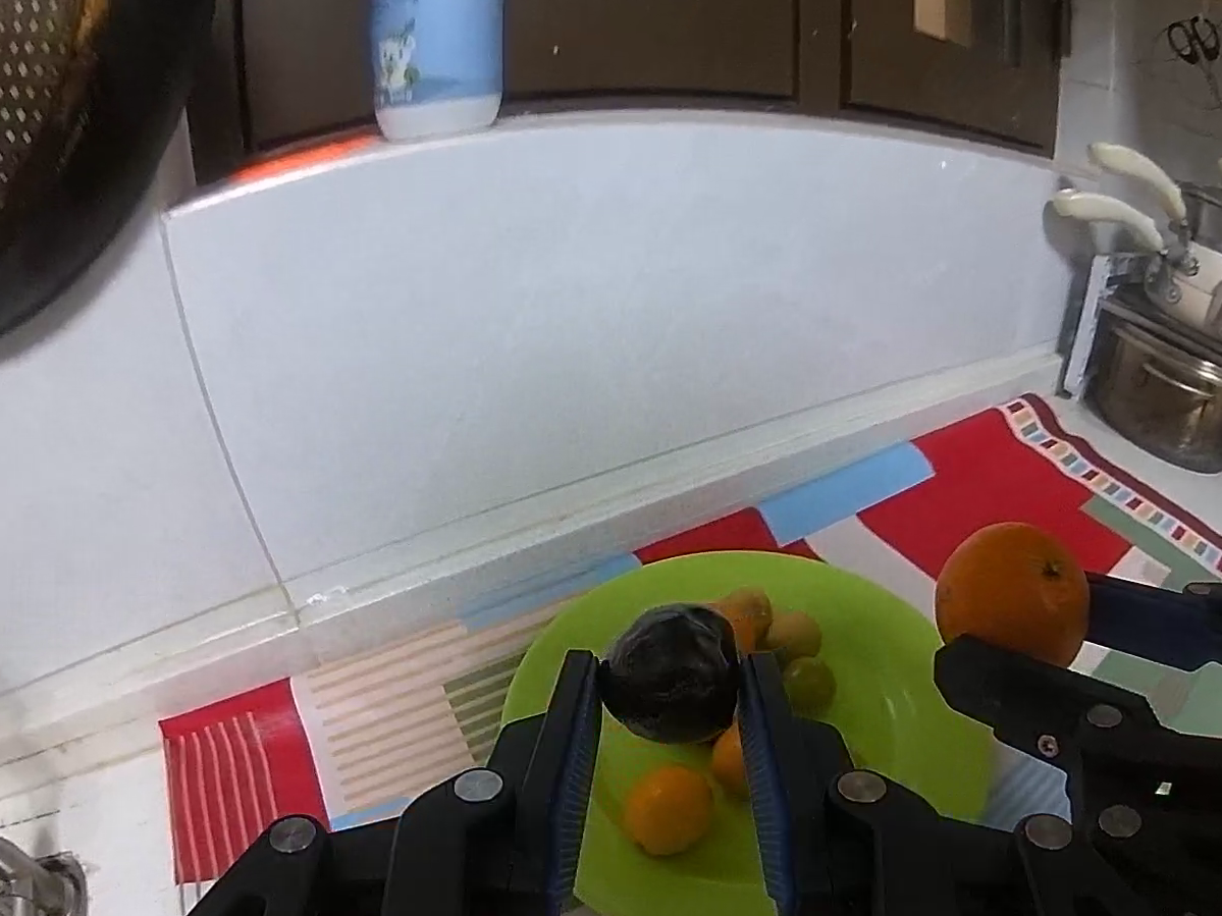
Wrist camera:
Prompt: Sorting the dark fruit at (667, 676) and the soap bottle at (458, 73) by pixel row counted from the top, smallest first, which ends up first in the list: the dark fruit at (667, 676) or the soap bottle at (458, 73)?
Response: The soap bottle

Prompt: Is the orange at (1012, 589) closer to the image's left edge than to its right edge?
Response: No

Prompt: Going to the soap bottle at (458, 73) after the orange at (1012, 589), would the gripper head left or right?
Response: Left

Prompt: In top-left-origin pixel coordinates, is the y of the orange at (1012, 589) minus the y of the soap bottle at (458, 73) positive or negative?
Response: Positive

